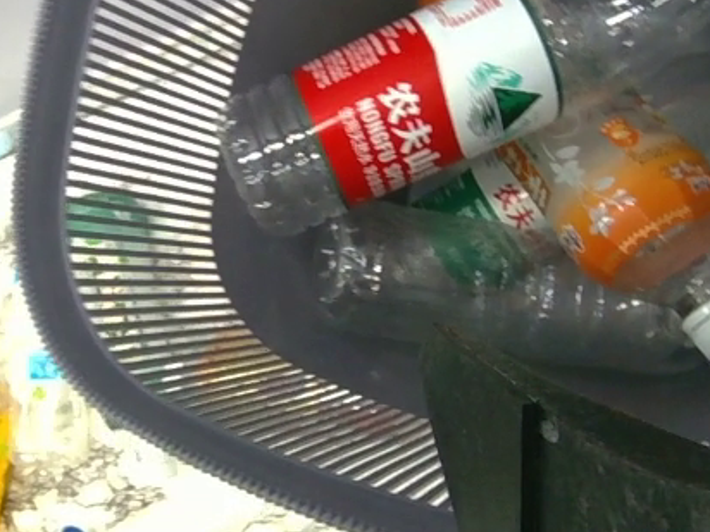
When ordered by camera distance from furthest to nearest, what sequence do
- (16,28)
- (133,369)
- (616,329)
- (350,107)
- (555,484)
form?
(16,28) → (616,329) → (350,107) → (133,369) → (555,484)

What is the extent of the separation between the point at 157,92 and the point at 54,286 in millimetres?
92

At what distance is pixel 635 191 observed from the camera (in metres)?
0.308

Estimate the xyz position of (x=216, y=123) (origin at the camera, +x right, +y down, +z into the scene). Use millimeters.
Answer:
(-59, -60, 308)

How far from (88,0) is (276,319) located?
141 mm

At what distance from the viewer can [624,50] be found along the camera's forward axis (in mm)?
297

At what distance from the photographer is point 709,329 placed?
0.983 feet

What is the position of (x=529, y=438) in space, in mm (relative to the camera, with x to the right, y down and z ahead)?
(22, 22, 102)

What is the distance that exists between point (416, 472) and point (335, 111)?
141mm

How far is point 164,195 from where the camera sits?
282mm

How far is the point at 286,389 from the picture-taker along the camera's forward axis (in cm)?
25.8

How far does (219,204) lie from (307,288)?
0.179 ft

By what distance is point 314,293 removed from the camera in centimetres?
33.1

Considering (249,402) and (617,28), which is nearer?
(249,402)

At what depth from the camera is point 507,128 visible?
29.4 cm

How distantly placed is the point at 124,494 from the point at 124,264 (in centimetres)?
39.6

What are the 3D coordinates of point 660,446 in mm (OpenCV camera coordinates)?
(34, 20, 91)

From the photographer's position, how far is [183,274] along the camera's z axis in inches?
10.85

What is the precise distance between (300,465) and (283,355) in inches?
3.35

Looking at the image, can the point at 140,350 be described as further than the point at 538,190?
No

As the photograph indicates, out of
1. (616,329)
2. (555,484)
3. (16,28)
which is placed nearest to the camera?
(555,484)

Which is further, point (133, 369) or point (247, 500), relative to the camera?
point (247, 500)

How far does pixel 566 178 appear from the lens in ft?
1.066
